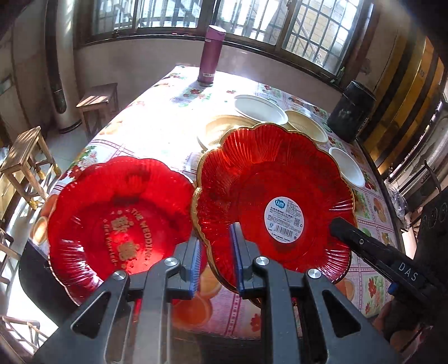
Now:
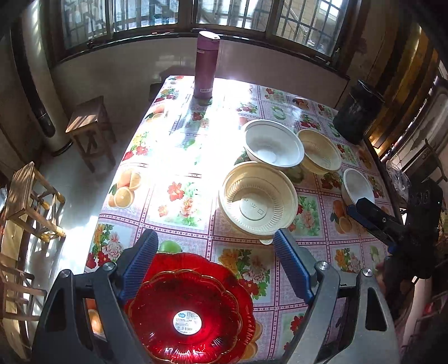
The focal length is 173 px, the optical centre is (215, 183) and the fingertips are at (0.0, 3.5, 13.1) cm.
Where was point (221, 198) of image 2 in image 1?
[200, 136]
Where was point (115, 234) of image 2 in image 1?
[94, 152]
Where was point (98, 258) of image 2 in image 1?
[71, 170]
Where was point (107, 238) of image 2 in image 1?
[87, 155]
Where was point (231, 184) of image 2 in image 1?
[212, 129]
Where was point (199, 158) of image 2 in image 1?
[189, 115]
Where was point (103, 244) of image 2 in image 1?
[80, 160]
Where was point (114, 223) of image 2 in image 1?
[97, 145]
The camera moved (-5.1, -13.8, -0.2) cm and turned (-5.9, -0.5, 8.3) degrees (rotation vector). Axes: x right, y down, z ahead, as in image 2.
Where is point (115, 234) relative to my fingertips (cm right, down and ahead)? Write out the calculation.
Match in image 1: (94, 152)
Lens distortion: too large to triangulate
Depth ≈ 25.4 cm
Right of the camera ≈ -17.4 cm
Down from the camera ≈ 8.8 cm
Offset = (right, down, depth) - fingertips = (-17.4, 8.8, 25.4) - (0.0, 3.5, 13.1) = (-17.4, 5.3, 12.3) cm
Would the fingertips close on that exact spot? no
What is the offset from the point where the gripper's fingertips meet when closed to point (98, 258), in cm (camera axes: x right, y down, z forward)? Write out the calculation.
Match in image 1: (71, 170)
Lens distortion: too large to triangulate
Depth ≈ 22.6 cm
Right of the camera ≈ -20.0 cm
Down from the camera ≈ 12.8 cm
Offset = (right, down, depth) - fingertips = (-20.0, 12.8, 22.6) - (0.0, 3.5, 13.1) = (-20.0, 9.3, 9.5) cm
Would the fingertips close on that exact spot? no
